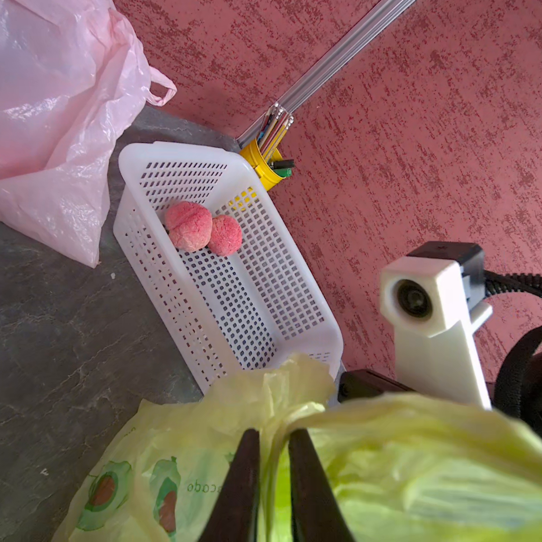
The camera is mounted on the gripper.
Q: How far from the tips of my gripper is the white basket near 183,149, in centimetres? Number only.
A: 35.8
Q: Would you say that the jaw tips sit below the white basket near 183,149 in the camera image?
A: yes
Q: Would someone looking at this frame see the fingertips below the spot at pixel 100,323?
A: yes
